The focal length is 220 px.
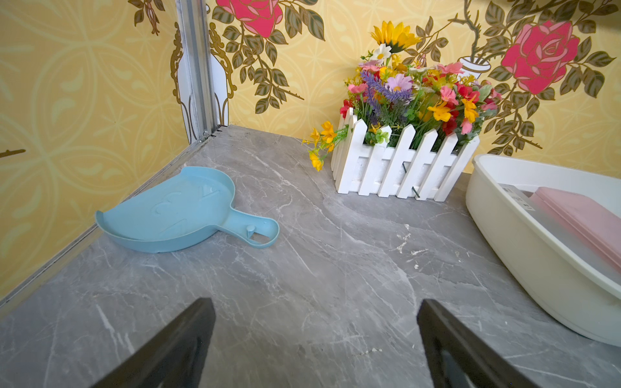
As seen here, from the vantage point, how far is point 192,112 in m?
0.479

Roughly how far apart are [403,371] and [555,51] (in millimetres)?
580

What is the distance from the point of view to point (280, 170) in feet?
1.282

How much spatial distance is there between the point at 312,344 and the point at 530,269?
256 millimetres

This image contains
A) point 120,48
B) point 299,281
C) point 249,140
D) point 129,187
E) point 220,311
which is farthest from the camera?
point 249,140

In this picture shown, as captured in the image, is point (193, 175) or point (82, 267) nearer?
point (82, 267)

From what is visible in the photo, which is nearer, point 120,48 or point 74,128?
point 74,128

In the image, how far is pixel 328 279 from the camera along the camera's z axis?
0.239 m

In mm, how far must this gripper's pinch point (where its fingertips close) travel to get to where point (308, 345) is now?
120

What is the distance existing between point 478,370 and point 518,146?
0.625 m

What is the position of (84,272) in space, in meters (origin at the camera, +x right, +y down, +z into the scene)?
(-0.216, 0.075, 0.205)

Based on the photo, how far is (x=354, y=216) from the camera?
1.064ft

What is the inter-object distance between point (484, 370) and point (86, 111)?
0.407 metres

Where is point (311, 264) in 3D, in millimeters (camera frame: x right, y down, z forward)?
(-1, 82, 250)

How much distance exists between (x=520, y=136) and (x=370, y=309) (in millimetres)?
536

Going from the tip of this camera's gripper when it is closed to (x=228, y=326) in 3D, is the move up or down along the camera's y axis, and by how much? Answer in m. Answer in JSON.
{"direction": "down", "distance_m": 0.062}

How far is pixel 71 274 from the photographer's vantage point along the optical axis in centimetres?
20.2

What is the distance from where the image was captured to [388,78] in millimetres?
293

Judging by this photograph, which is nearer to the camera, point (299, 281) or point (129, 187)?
point (299, 281)

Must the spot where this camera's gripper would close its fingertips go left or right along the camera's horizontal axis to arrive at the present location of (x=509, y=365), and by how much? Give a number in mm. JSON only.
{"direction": "right", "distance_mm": 56}

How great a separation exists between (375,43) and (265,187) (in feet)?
1.100

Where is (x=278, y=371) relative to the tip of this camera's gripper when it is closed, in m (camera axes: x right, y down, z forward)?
(-0.027, 0.085, 0.075)

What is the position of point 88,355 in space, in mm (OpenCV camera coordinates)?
(-166, 116, 161)

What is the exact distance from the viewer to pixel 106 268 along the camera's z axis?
0.211 m

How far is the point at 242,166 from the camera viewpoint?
1.261ft

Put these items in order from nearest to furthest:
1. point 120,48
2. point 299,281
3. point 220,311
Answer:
point 220,311
point 299,281
point 120,48

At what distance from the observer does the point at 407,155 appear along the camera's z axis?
33.4 cm
